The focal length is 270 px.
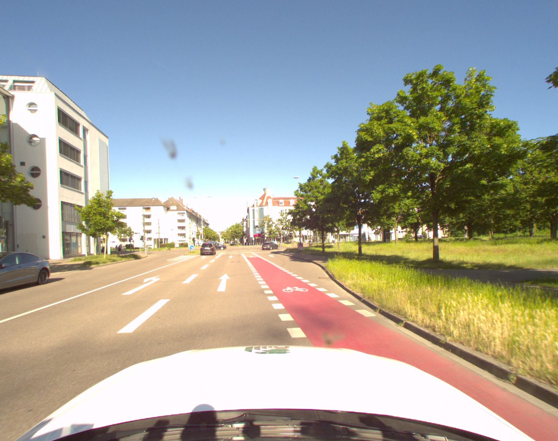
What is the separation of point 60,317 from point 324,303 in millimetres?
6028

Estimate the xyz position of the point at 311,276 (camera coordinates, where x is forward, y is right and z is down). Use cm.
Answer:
(1254, 144, 255)

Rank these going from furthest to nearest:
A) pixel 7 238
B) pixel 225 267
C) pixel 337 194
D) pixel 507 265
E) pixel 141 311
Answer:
1. pixel 337 194
2. pixel 225 267
3. pixel 7 238
4. pixel 507 265
5. pixel 141 311

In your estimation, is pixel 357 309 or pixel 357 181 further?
pixel 357 181

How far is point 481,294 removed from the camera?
17.5 ft

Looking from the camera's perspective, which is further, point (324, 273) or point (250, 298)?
point (324, 273)

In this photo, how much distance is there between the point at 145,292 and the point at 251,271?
6.77 m

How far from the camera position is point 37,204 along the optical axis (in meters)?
12.7

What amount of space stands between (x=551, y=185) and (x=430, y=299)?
523 centimetres

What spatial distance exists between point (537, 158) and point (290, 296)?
7.33m

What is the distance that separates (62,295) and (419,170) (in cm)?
1415

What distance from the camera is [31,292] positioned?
9183 mm

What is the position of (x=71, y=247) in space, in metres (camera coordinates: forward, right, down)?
(32.09, -25.56, 3.28)

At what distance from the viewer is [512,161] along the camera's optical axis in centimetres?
1131

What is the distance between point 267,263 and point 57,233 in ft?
83.9

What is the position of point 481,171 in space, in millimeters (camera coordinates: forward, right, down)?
(11787, 8150, -1911)

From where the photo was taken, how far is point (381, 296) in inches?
261

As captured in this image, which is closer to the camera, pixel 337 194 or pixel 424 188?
pixel 424 188

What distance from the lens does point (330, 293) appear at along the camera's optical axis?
8123 mm

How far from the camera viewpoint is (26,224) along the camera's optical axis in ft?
94.2

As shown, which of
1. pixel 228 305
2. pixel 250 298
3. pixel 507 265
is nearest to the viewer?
pixel 228 305

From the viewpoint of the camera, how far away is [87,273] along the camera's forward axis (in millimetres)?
15999

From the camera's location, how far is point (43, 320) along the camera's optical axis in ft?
17.6
